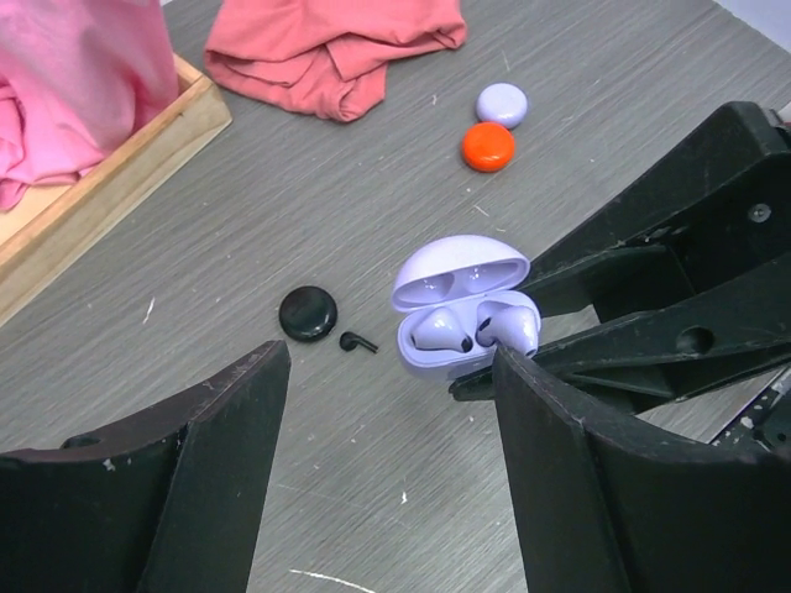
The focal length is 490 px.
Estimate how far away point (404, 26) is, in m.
0.502
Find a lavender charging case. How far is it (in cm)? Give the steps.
Pixel: (457, 272)
Endpoints: (450, 236), (476, 370)
Size in the image = sqrt((476 - 450)^2 + (370 - 236)^2) = 136 px
Actual size: about 4.5 cm
Distance from the camera = focal length * actual size / size in the image = 490 * 4.5 / 136 = 16.2 cm
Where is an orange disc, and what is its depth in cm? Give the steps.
Pixel: (487, 145)
Endpoints: (462, 147), (514, 147)
Size in the image = 514 - 462 = 52 px
Actual size: about 4.8 cm
Distance from the camera = focal length * actual size / size in the image = 490 * 4.8 / 52 = 45.2 cm
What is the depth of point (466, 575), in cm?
34.7
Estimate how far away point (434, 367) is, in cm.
15.7
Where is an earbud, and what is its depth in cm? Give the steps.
Pixel: (440, 332)
Endpoints: (414, 327), (465, 331)
Size in the image = sqrt((465 - 414)^2 + (331 - 327)^2) = 51 px
Actual size: about 1.6 cm
Distance from the camera = focal length * actual size / size in the image = 490 * 1.6 / 51 = 15.4 cm
